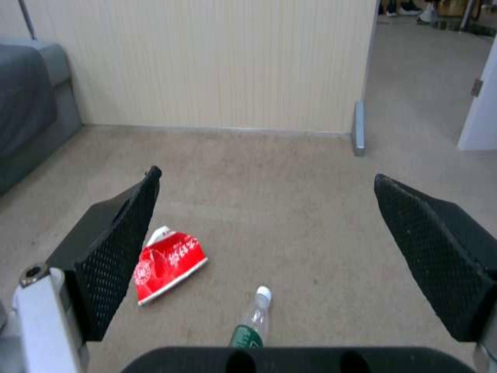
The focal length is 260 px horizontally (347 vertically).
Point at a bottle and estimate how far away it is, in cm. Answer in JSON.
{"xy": [251, 333], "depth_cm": 43.8}
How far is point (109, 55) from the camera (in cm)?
102.7
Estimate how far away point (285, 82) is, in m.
1.000
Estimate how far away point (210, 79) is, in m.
1.028
